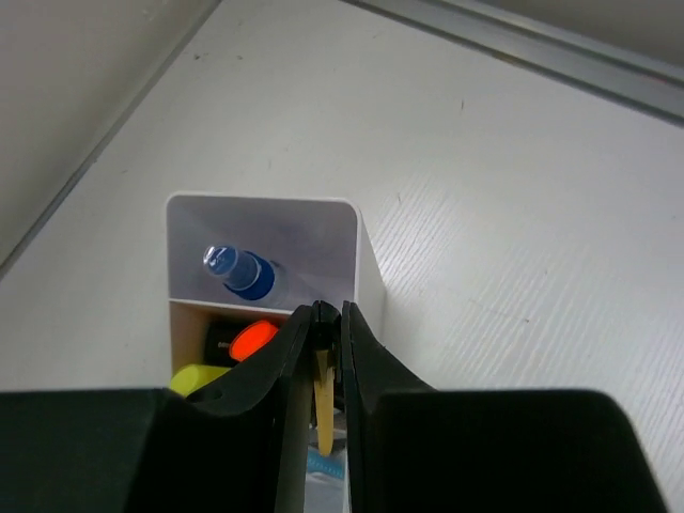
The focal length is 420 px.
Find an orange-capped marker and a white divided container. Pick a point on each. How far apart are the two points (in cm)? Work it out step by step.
Orange-capped marker: at (258, 333), depth ~ 20.8 cm
White divided container: at (316, 237), depth ~ 21.0 cm
Offset in the image plane ~ 5.5 cm
Depth offset = 21.0 - 20.8 = 0.2 cm
Distance = sqrt(offset in the image plane**2 + depth offset**2) = sqrt(5.5**2 + 0.2**2) = 5.5 cm
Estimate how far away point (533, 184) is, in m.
0.305
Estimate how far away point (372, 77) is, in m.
0.357
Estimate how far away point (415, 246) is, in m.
0.309
